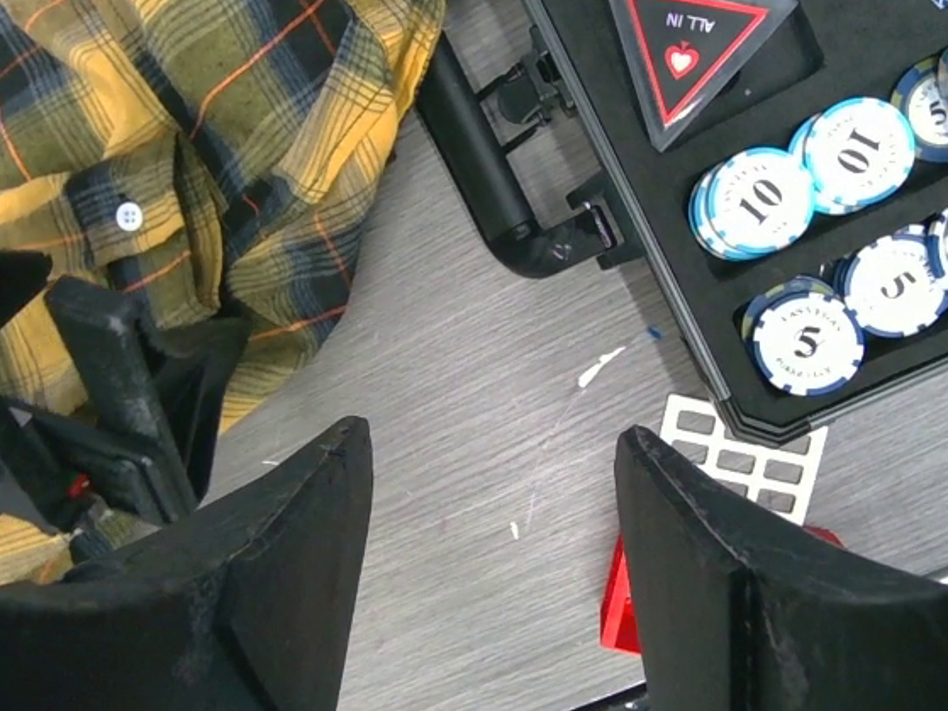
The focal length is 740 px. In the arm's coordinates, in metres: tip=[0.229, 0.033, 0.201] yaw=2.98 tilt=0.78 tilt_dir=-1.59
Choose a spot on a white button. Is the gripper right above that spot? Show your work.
White button: pixel (128, 212)
Spot straight below the gripper: (554, 349)
Offset right in the image ≈ -0.186 m
Offset up in the image ≈ 0.061 m
Image right, in the arm's axes = (cos(yaw), sin(yaw)) = (cos(2.98), sin(2.98)) = (-0.987, 0.161)
Image up, in the arm's axes = (-sin(yaw), cos(yaw)) = (-0.161, -0.987)
Move = offset right × image right + offset up × image up = -0.186 × (-0.987, 0.161) + 0.061 × (-0.161, -0.987) = (0.174, -0.090) m
Target = tip + move = (0.229, 0.033) + (0.174, -0.090) = (0.403, -0.057) m
Distance to move = √(0.174² + (-0.090)²) = 0.196 m
Lined up (within 0.02 m)? 0.196 ≥ 0.02, so no
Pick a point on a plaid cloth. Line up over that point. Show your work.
Plaid cloth: pixel (168, 73)
Spot straight below the gripper: (554, 349)
Offset right in the image ≈ -0.159 m
Offset up in the image ≈ 0.118 m
Image right, in the arm's axes = (cos(yaw), sin(yaw)) = (cos(2.98), sin(2.98)) = (-0.987, 0.161)
Image up, in the arm's axes = (-sin(yaw), cos(yaw)) = (-0.161, -0.987)
Move = offset right × image right + offset up × image up = -0.159 × (-0.987, 0.161) + 0.118 × (-0.161, -0.987) = (0.138, -0.142) m
Target = tip + move = (0.229, 0.033) + (0.138, -0.142) = (0.367, -0.109) m
Distance to move = √(0.138² + (-0.142)²) = 0.198 m
Lined up to begin with (within 0.02 m)? 0.198 ≥ 0.02, so no
